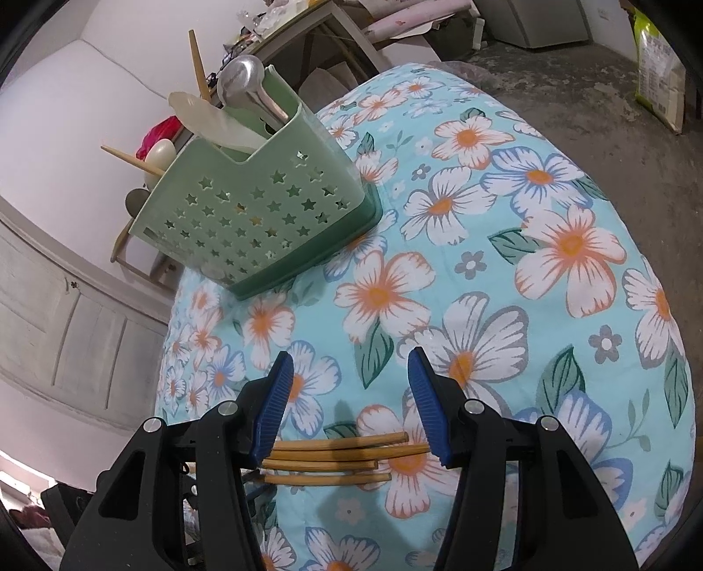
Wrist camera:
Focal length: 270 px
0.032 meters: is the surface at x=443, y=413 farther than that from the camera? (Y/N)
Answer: Y
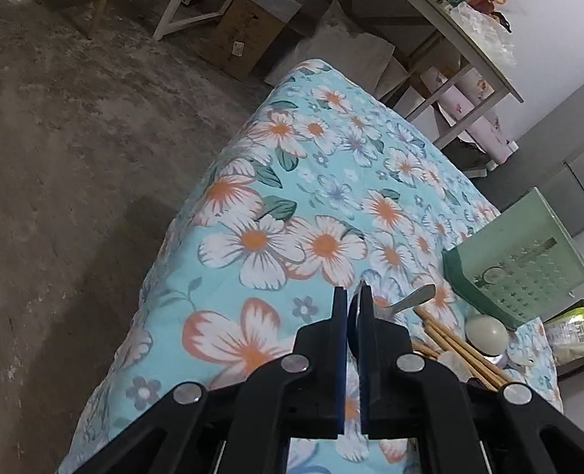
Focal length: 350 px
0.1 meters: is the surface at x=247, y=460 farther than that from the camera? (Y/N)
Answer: N
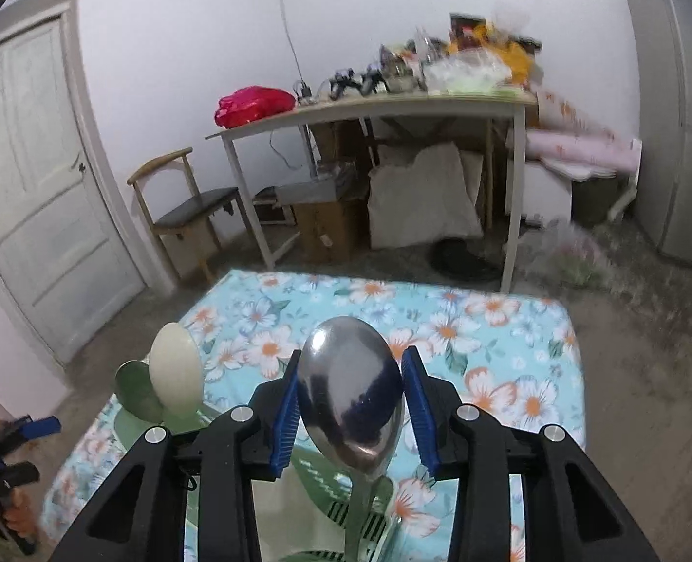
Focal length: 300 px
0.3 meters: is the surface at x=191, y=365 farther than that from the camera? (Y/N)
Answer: N
